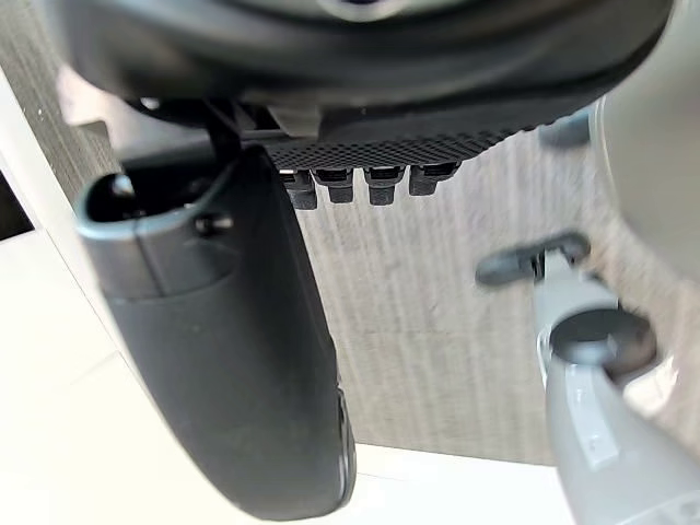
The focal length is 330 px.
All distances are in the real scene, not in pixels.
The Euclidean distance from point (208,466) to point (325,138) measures 7 cm.
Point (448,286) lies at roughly 69 cm from the camera.
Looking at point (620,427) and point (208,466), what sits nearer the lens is point (208,466).
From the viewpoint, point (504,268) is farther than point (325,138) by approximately 57 cm.
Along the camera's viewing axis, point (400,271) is 72 cm out.
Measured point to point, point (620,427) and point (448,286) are 46 cm apart.
